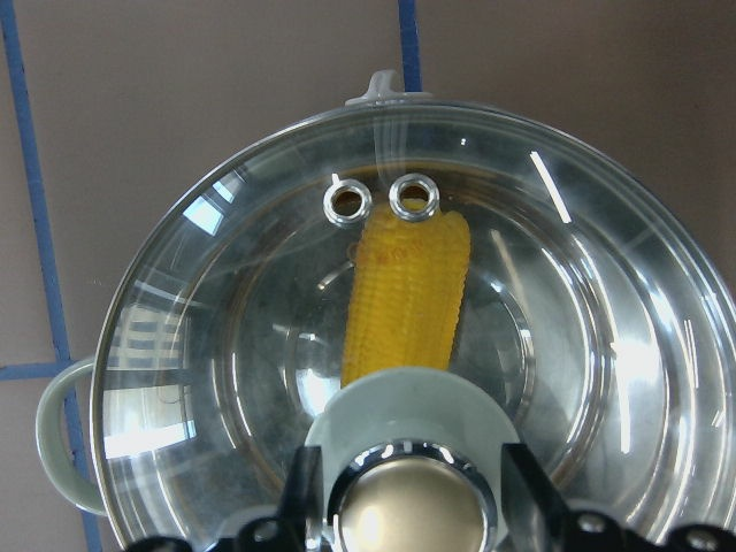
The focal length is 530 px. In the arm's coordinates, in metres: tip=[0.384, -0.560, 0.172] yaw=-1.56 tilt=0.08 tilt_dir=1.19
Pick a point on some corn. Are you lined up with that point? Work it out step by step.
Corn: pixel (409, 263)
Going straight down, the gripper lands at: (411, 472)
Gap right in the image ≈ 0.000 m
Gap up in the image ≈ 0.060 m
Image right, in the arm's axes = (cos(yaw), sin(yaw)) = (cos(-1.56), sin(-1.56)) = (0.011, -1.000)
Image up, in the arm's axes = (-sin(yaw), cos(yaw)) = (1.000, 0.011)
Move = gap right × image right + gap up × image up = 0.000 × (0.011, -1.000) + 0.060 × (1.000, 0.011) = (0.060, 0.001) m
New position = tip + move = (0.384, -0.560) + (0.060, 0.001) = (0.444, -0.559) m
Distance to move = √(0.060² + 0.001²) = 0.060 m
Lined up (within 0.02 m)? 0.060 ≥ 0.02, so no
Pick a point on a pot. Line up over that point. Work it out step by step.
Pot: pixel (596, 327)
Going straight down, the gripper lands at: (411, 472)
Gap right in the image ≈ 0.088 m
Gap up in the image ≈ 0.026 m
Image right, in the arm's axes = (cos(yaw), sin(yaw)) = (cos(-1.56), sin(-1.56)) = (0.011, -1.000)
Image up, in the arm's axes = (-sin(yaw), cos(yaw)) = (1.000, 0.011)
Move = gap right × image right + gap up × image up = 0.088 × (0.011, -1.000) + 0.026 × (1.000, 0.011) = (0.027, -0.088) m
New position = tip + move = (0.384, -0.560) + (0.027, -0.088) = (0.411, -0.648) m
Distance to move = √(0.027² + (-0.088)²) = 0.092 m
Lined up before moving (within 0.02 m)? 0.092 ≥ 0.02, so no
